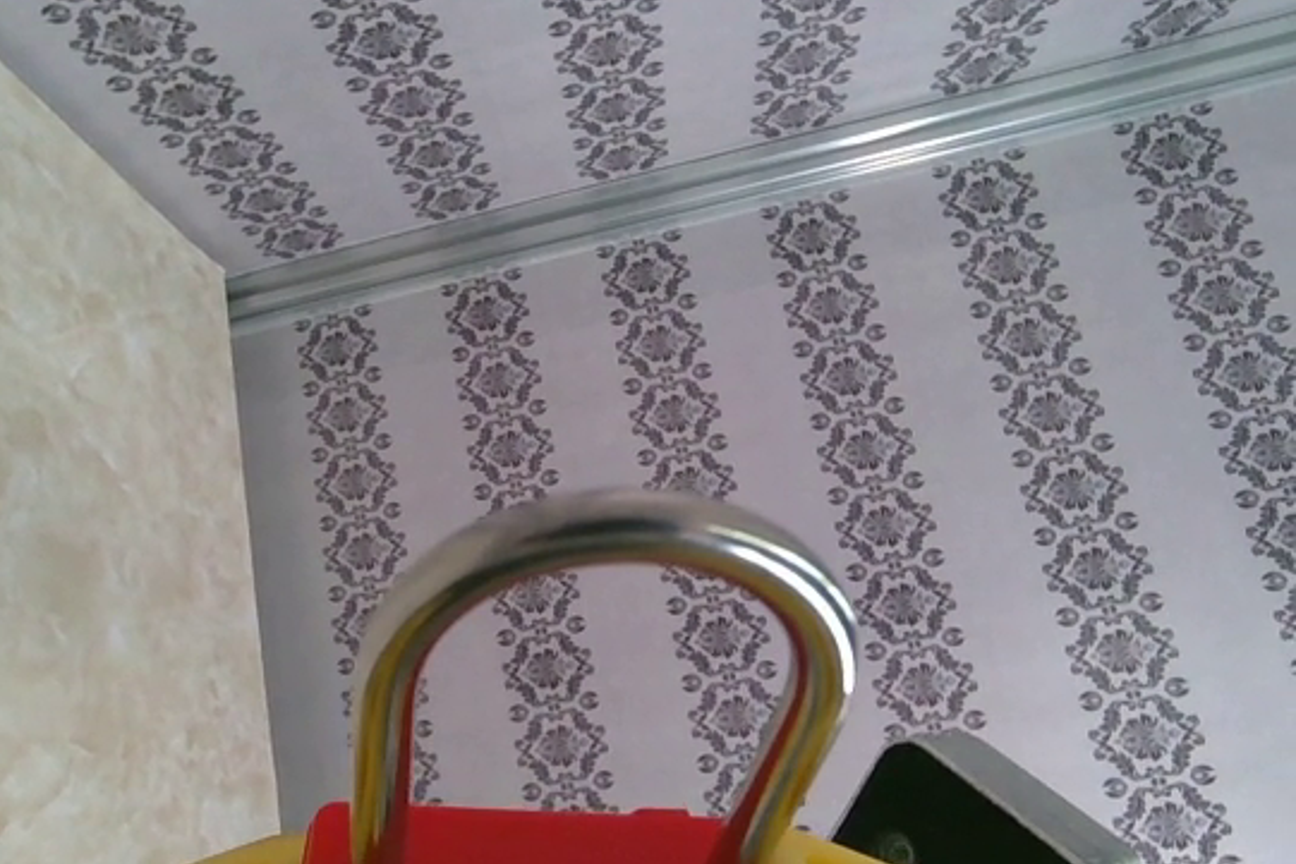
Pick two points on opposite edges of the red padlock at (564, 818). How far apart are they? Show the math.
True size: about 3.2 cm
Edges: (358, 775), (766, 861)
Apparent size = sqrt((766 - 358)^2 + (861 - 775)^2) = 417 px
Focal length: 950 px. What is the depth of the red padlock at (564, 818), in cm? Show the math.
Depth = focal length * true size / apparent size = 950 * 3.2 / 417 = 7.3 cm
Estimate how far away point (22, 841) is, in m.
0.424
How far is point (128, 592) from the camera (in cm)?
55.0
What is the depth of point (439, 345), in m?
0.796
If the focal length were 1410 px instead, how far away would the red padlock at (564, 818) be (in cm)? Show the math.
Depth = focal length * true size / apparent size = 1410 * 3.2 / 417 = 10.8 cm
